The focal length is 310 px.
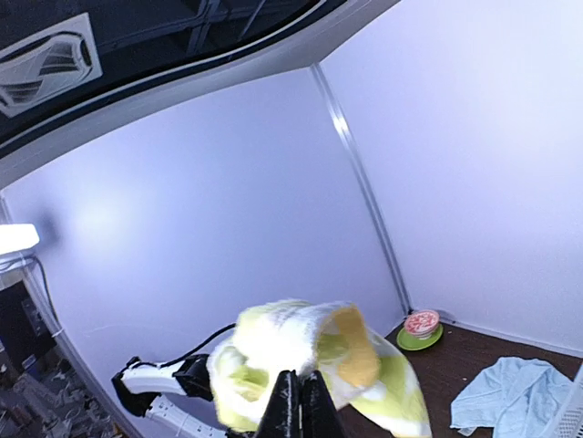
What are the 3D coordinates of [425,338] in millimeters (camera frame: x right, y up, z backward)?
(392, -364, -830)

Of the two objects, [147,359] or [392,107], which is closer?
[147,359]

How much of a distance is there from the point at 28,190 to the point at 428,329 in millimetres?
1155

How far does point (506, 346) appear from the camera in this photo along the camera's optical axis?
652 millimetres

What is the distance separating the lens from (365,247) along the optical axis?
39.51 inches

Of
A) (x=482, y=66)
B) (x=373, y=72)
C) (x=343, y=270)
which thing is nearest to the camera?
(x=482, y=66)

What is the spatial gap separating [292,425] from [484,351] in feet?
2.826

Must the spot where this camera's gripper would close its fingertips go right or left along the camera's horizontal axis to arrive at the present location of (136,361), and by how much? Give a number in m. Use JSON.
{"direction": "left", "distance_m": 0.360}

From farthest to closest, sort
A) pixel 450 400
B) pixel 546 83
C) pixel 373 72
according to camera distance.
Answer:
pixel 373 72 → pixel 450 400 → pixel 546 83

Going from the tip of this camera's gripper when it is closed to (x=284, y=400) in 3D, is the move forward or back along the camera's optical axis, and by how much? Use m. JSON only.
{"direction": "back", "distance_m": 0.020}

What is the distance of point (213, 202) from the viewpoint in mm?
784

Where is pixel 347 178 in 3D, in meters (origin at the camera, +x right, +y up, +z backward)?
(0.164, 0.123, -0.972)

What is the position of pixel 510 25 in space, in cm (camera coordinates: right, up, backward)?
(41.4, 37.0, -41.4)

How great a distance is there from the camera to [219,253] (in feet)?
2.595

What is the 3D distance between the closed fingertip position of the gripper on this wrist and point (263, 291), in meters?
0.773

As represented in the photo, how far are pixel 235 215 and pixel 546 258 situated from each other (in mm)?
791

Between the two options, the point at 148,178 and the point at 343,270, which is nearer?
the point at 148,178

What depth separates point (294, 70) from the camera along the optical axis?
892 millimetres

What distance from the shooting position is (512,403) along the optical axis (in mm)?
471

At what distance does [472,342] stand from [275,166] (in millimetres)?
762

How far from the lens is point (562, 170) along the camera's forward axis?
1.484 ft

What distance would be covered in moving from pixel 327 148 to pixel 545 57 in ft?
2.185

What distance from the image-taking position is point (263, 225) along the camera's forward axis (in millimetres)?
846

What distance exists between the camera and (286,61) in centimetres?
82.4

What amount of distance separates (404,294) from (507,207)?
56.6 cm

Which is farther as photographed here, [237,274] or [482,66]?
[237,274]

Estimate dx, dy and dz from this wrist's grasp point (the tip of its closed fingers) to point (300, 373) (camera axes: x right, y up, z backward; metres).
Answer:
(0.000, 0.007, 0.006)
